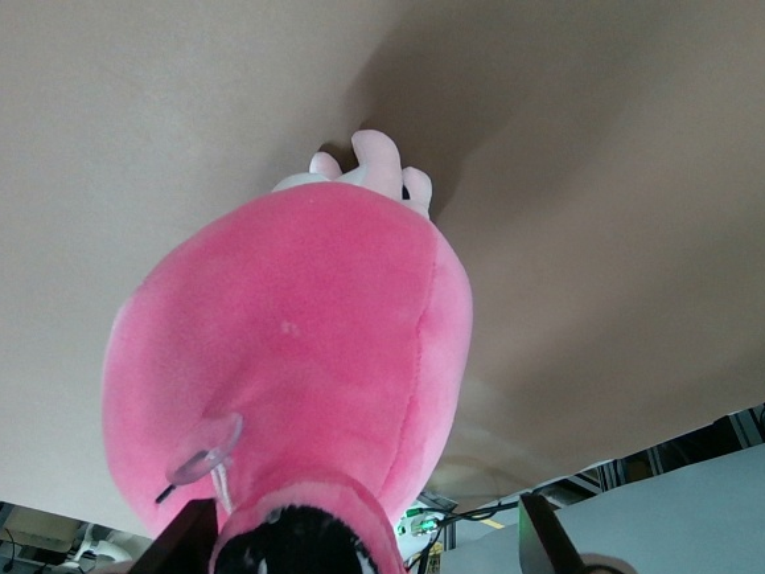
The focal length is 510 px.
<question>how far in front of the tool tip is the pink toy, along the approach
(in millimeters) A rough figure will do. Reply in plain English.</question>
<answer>15 mm forward.</answer>
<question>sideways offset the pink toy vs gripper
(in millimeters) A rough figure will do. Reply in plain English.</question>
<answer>Approximately 26 mm left.</answer>
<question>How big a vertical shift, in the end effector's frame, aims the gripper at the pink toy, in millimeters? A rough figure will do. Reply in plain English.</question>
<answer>45 mm up in the tool frame.</answer>
